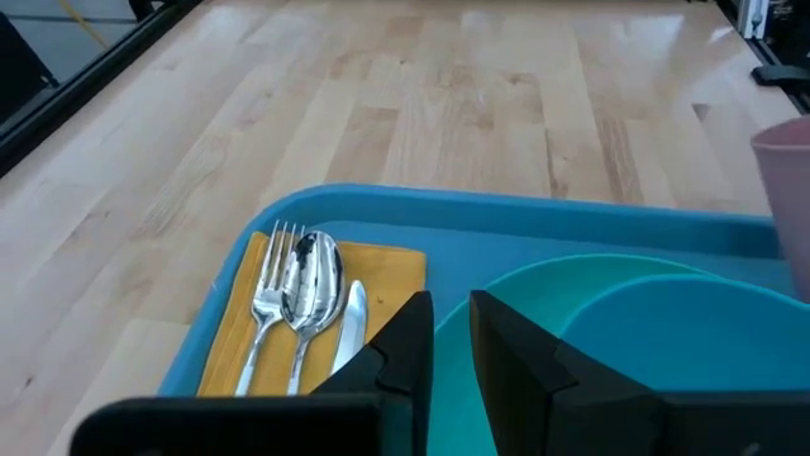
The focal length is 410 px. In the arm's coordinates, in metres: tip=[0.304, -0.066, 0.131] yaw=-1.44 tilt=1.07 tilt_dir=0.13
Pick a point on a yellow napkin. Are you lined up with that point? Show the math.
Yellow napkin: at (386, 269)
Where the gripper would land, going straight down: (426, 444)
Offset right in the picture ≈ -0.024 m
Offset up in the picture ≈ 0.103 m
Picture right, in the arm's axes = (cos(yaw), sin(yaw)) = (cos(-1.44), sin(-1.44)) = (0.130, -0.991)
Picture up, in the arm's axes = (-sin(yaw), cos(yaw)) = (0.991, 0.130)
Move = offset right × picture right + offset up × picture up = -0.024 × (0.130, -0.991) + 0.103 × (0.991, 0.130) = (0.099, 0.037) m
Target = tip + move = (0.304, -0.066) + (0.099, 0.037) = (0.403, -0.029) m
Distance to move = √(0.099² + 0.037²) = 0.106 m
Lined up (within 0.02 m)? 0.106 ≥ 0.02, so no
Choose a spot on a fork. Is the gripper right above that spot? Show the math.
Fork: at (268, 294)
Where the gripper would land, going straight down: (426, 444)
Offset right in the picture ≈ -0.098 m
Offset up in the picture ≈ 0.083 m
Picture right, in the arm's axes = (cos(yaw), sin(yaw)) = (cos(-1.44), sin(-1.44)) = (0.130, -0.991)
Picture up, in the arm's axes = (-sin(yaw), cos(yaw)) = (0.991, 0.130)
Move = offset right × picture right + offset up × picture up = -0.098 × (0.130, -0.991) + 0.083 × (0.991, 0.130) = (0.070, 0.108) m
Target = tip + move = (0.304, -0.066) + (0.070, 0.108) = (0.374, 0.042) m
Distance to move = √(0.070² + 0.108²) = 0.129 m
Lined up (within 0.02 m)? 0.129 ≥ 0.02, so no
